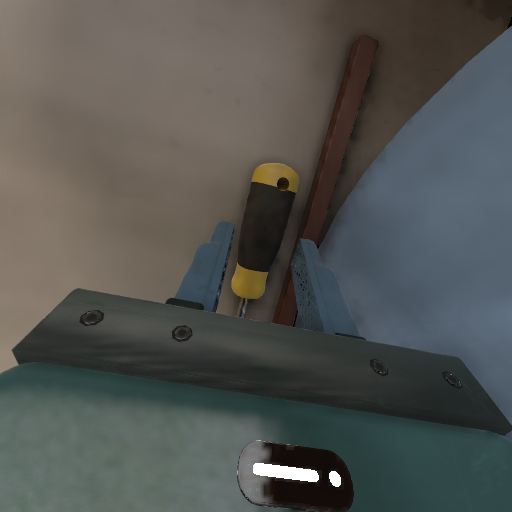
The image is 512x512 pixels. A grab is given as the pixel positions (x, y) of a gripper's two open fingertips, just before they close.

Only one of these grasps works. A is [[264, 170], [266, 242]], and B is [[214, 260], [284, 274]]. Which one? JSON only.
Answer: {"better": "B", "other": "too_narrow"}

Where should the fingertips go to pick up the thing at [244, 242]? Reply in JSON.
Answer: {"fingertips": [[225, 225], [291, 239]]}

